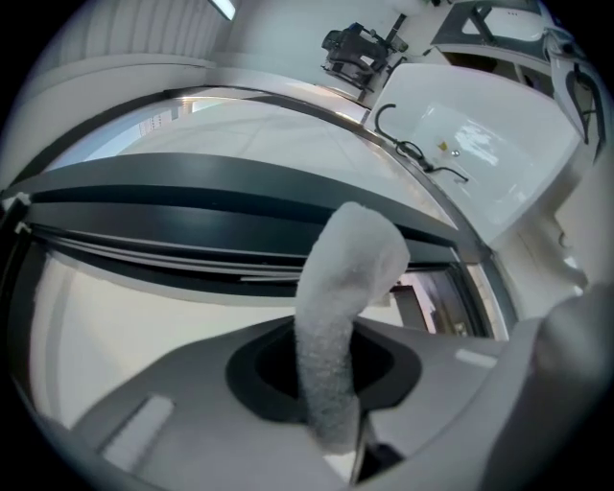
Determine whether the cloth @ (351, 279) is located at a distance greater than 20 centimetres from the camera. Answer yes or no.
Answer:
No
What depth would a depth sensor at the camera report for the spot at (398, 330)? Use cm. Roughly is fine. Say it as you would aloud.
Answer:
Six centimetres
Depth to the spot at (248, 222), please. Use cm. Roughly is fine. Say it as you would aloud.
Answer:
Eleven centimetres
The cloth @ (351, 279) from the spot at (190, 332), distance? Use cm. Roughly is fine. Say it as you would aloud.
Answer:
Seventeen centimetres
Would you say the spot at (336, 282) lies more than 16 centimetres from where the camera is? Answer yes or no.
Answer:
No
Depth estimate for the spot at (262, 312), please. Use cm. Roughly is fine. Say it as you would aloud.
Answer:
Sixteen centimetres
